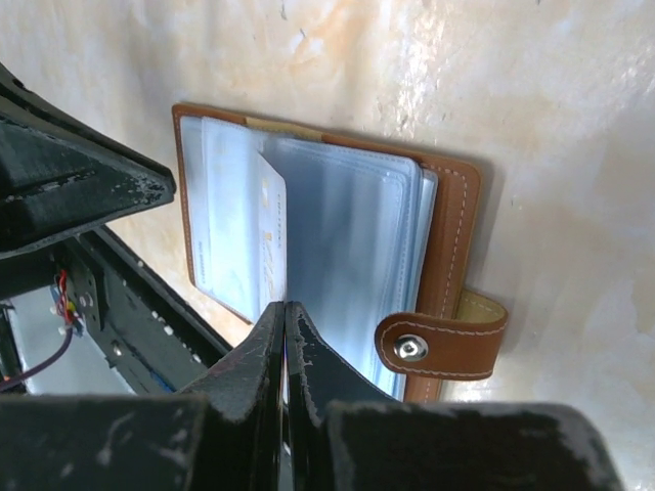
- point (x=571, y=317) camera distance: 13 cm
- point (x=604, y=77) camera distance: 11 cm
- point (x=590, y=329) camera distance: 12 cm
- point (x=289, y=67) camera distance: 16 cm
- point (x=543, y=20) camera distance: 11 cm
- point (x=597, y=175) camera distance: 11 cm
